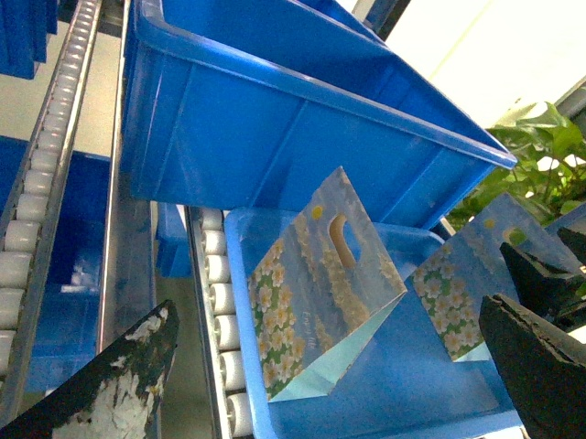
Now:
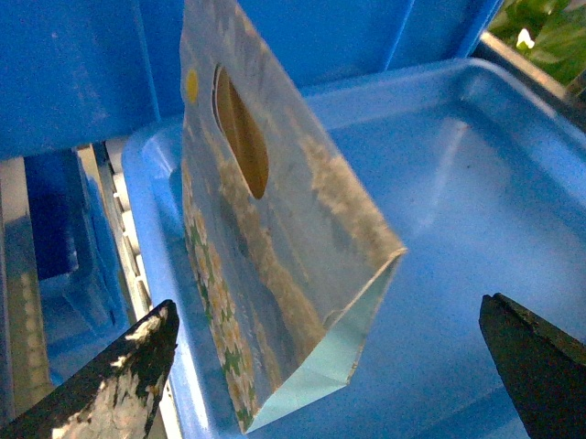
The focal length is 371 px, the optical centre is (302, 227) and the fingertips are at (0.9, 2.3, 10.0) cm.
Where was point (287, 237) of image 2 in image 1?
[361, 283]
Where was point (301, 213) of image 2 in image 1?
[372, 276]
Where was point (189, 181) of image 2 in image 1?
[279, 250]
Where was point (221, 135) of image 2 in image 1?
[330, 239]
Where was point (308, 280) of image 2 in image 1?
[367, 299]
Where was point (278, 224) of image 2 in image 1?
[358, 279]
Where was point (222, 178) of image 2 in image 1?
[324, 256]
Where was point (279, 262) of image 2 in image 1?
[353, 293]
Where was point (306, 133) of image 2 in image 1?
[381, 251]
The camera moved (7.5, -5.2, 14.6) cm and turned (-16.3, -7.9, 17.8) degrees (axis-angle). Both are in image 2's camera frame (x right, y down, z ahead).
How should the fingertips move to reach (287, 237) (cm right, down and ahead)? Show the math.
Same point in image 1: (361, 283)
Lens distortion: small
Without the rotation = (361, 283) rotated by (16.3, 7.9, -17.8) degrees = (413, 149)
Disparity in x = 413 − 287 = 126 px
Pixels from centre = 413 − 302 = 111 px
Depth = (focal length × move right − pixels from centre × move ahead) / disparity = (371 × 7.5 − 111 × 14.6) / 126 = (2782.5 − 1620.6) / 126 = 1161.9 / 126 = 9.2 cm
Right of the camera = (x − centre x) × depth / focal length = (287 − 302) × 9.2 / 371 = -0.4 cm
Down from the camera = (y − centre y) × depth / focal length = (237 − 227) × 9.2 / 371 = 0.2 cm
Offset = (right, down, depth) − fingertips = (-0.4, 0.2, 9.2) − (0.9, 2.3, 10.0) = (-1.3, -2.1, -0.8) cm
Between the fingers? no
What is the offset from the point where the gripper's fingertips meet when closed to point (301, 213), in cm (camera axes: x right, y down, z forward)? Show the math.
Same point in image 1: (372, 276)
Lens distortion: small
Without the rotation = (372, 276) rotated by (16.3, 7.9, -17.8) degrees = (423, 138)
Disparity in x = 423 − 301 = 122 px
Pixels from centre = 423 − 302 = 121 px
Depth = (focal length × move right − pixels from centre × move ahead) / disparity = (371 × 7.5 − 121 × 14.6) / 122 = (2782.5 − 1766.6) / 122 = 1015.9 / 122 = 8.3 cm
Right of the camera = (x − centre x) × depth / focal length = (301 − 302) × 8.3 / 371 = 0.0 cm
Down from the camera = (y − centre y) × depth / focal length = (213 − 227) × 8.3 / 371 = -0.3 cm
Offset = (right, down, depth) − fingertips = (0.0, -0.3, 8.3) − (0.9, 2.3, 10.0) = (-0.9, -2.6, -1.7) cm
Between the fingers? no
